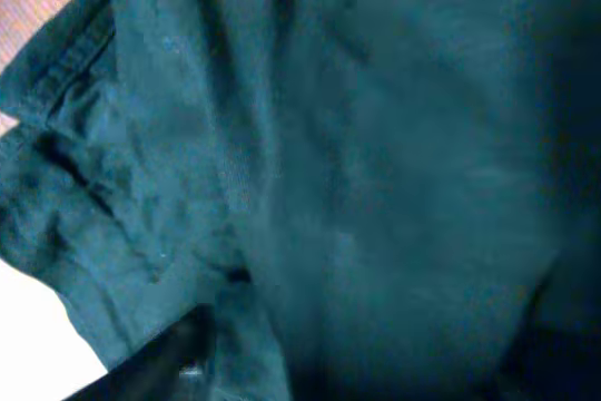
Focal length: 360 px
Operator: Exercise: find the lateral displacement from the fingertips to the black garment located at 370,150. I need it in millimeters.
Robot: Approximately 19 millimeters to the right.
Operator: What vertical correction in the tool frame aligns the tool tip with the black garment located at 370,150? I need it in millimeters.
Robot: It's 30 millimeters up.
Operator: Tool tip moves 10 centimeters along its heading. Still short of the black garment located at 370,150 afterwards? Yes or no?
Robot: No
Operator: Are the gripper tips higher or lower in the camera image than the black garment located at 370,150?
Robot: In the camera image, the gripper tips appear lower than the black garment located at 370,150.
